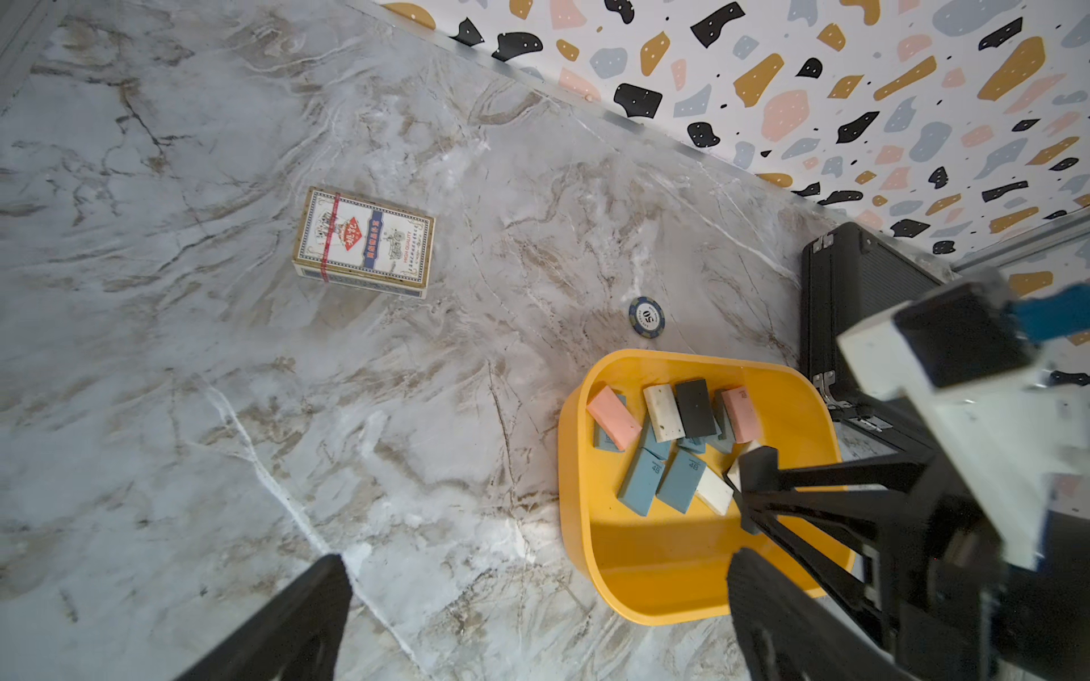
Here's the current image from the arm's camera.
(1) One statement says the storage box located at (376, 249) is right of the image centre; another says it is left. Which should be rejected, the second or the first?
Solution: the first
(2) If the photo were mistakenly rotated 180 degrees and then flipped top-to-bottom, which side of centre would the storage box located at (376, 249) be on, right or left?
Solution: right
